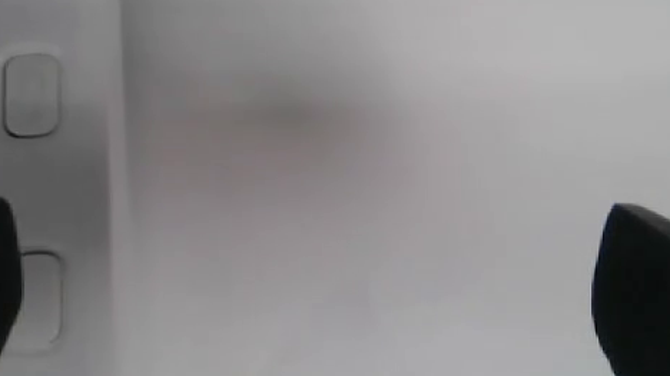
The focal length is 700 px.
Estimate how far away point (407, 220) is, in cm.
18.1
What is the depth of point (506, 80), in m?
0.192
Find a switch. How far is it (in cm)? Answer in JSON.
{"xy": [35, 73], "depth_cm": 15.4}
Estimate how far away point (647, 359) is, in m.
0.106
